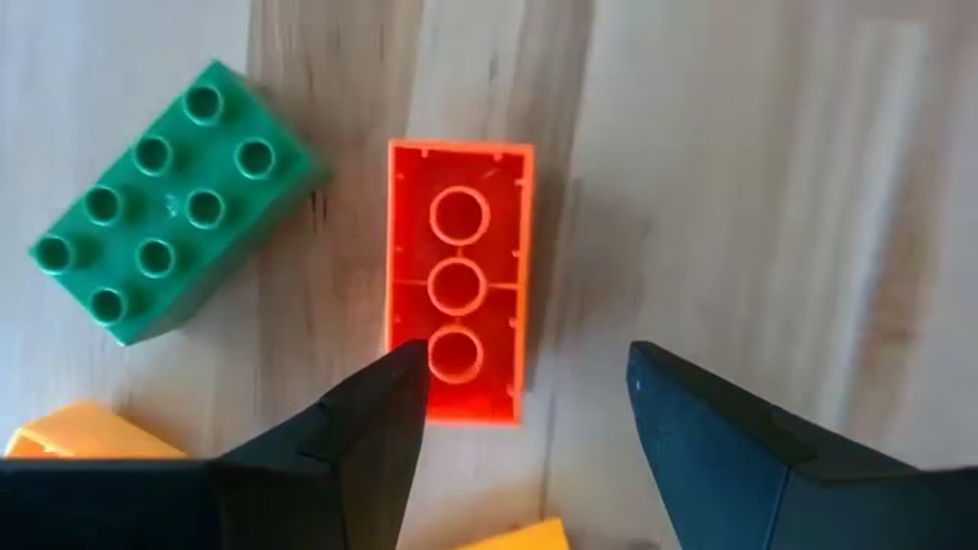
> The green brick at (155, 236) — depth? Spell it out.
Eleven centimetres.
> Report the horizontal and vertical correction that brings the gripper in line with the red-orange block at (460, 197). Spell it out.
Left: two centimetres, up: three centimetres.
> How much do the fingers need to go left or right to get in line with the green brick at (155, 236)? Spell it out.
Left: nine centimetres.
